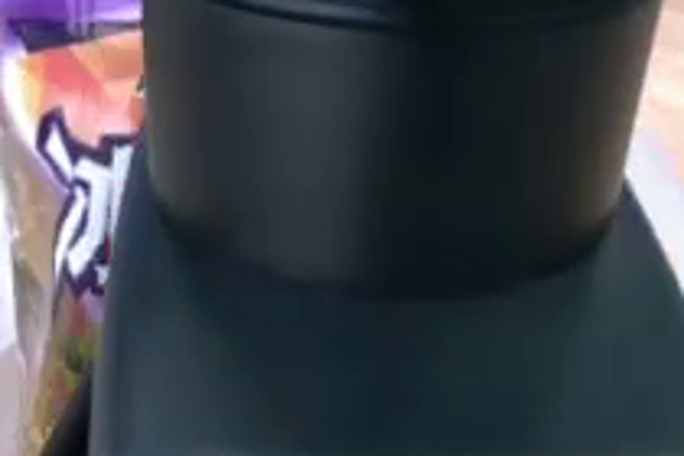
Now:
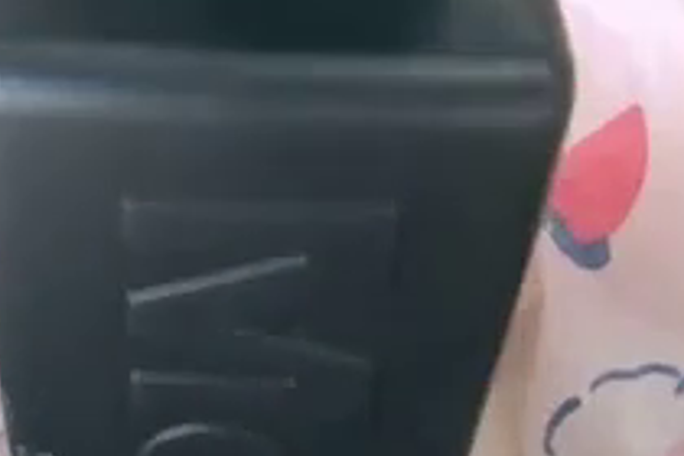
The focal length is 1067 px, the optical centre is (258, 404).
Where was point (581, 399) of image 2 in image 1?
out of view
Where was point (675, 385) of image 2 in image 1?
out of view
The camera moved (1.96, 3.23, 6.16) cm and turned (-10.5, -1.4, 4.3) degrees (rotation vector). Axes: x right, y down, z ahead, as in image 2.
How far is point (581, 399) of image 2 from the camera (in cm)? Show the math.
In image 1: out of view, so can't triangulate
Depth ~ 16.1 cm
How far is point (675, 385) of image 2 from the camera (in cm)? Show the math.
In image 1: out of view, so can't triangulate
Depth ~ 15.1 cm
